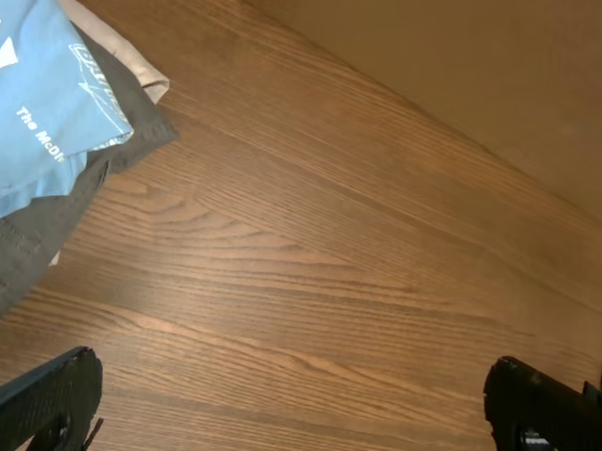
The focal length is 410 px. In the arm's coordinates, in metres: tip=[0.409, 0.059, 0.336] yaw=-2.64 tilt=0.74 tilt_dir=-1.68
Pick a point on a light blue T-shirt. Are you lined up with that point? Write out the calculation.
Light blue T-shirt: at (6, 107)
Going straight down, the gripper lands at: (132, 298)
Offset right in the picture ≈ -0.101 m
Offset up in the picture ≈ 0.140 m
Picture right, in the arm's axes = (cos(yaw), sin(yaw)) = (cos(-2.64), sin(-2.64)) = (-0.877, -0.481)
Picture up, in the arm's axes = (-sin(yaw), cos(yaw)) = (0.481, -0.877)
Move = offset right × picture right + offset up × picture up = -0.101 × (-0.877, -0.481) + 0.140 × (0.481, -0.877) = (0.156, -0.074) m
Target = tip + move = (0.409, 0.059) + (0.156, -0.074) = (0.565, -0.015) m
Length of the move = √(0.156² + (-0.074)²) = 0.173 m
Lined up (within 0.02 m)? 0.173 ≥ 0.02, so no
